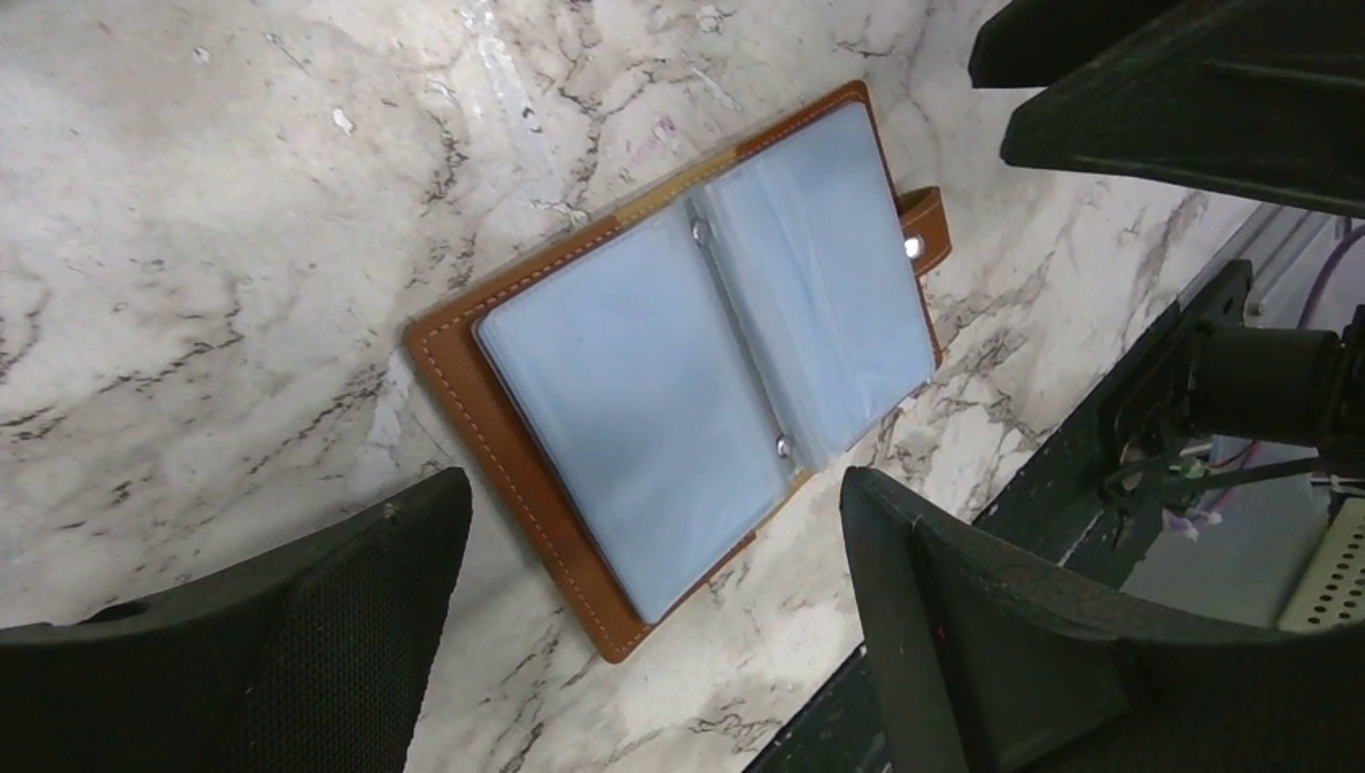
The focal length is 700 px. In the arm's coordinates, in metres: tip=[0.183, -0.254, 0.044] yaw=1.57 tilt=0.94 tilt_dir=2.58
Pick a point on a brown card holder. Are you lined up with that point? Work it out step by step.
Brown card holder: at (457, 371)
Spot straight below the gripper: (596, 461)
Gap right in the picture ~ -0.031 m
Gap up in the picture ~ 0.024 m
Picture right, in the arm's axes = (cos(yaw), sin(yaw)) = (cos(1.57), sin(1.57)) = (0.001, 1.000)
Picture up, in the arm's axes = (-sin(yaw), cos(yaw)) = (-1.000, 0.001)
Move = gap right * picture right + gap up * picture up = -0.031 * (0.001, 1.000) + 0.024 * (-1.000, 0.001) = (-0.024, -0.031) m
New position = tip + move = (0.183, -0.254) + (-0.024, -0.031) = (0.159, -0.285) m
Length of the move = sqrt((-0.024)**2 + (-0.031)**2) = 0.039 m
Lined up (within 0.02 m)? 0.039 >= 0.02, so no
